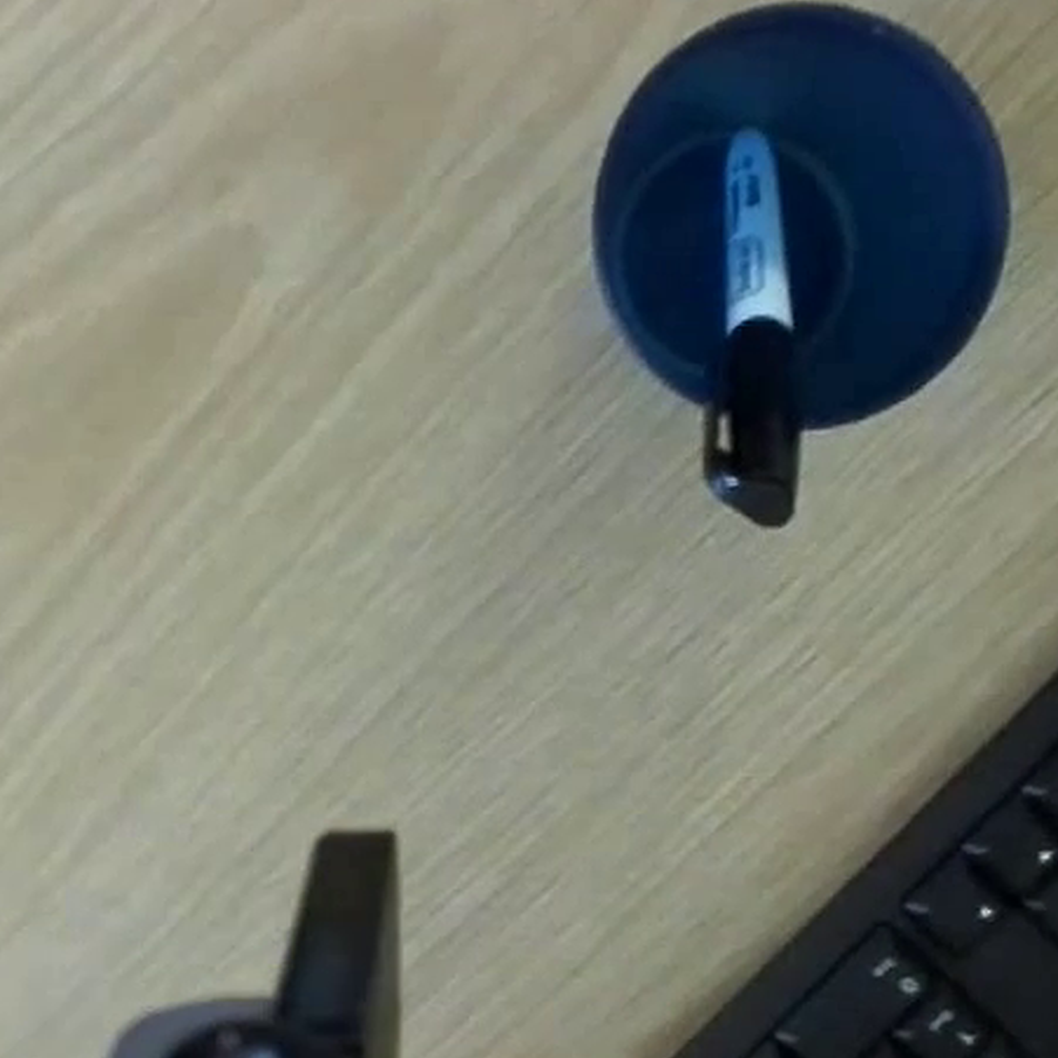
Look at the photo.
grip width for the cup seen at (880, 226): 7.5 cm.
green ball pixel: Can't see any green ball.
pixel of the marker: (758, 315)
